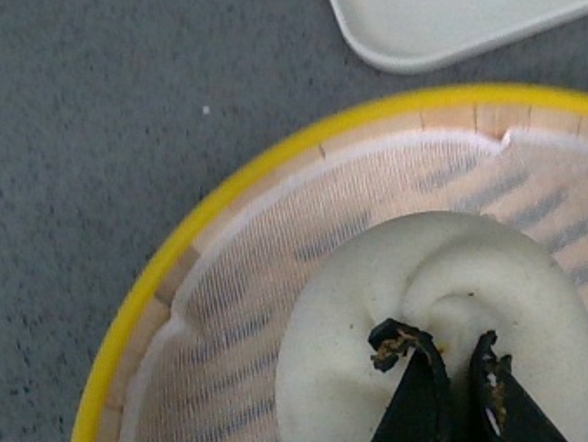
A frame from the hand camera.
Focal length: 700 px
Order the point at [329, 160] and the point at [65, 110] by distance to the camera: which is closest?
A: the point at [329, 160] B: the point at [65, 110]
A
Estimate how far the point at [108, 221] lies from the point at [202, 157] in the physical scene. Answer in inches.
2 inches
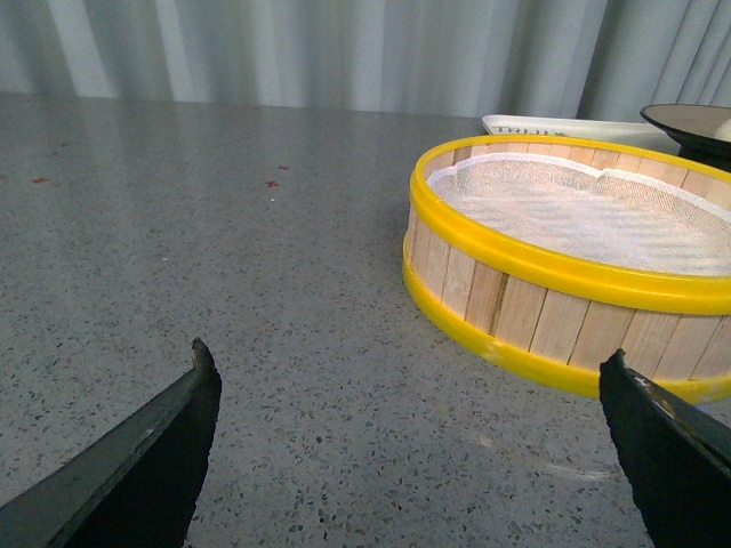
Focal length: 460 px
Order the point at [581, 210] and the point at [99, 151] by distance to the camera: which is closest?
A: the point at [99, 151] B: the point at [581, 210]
B
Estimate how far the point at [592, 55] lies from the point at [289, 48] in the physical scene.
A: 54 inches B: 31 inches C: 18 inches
C
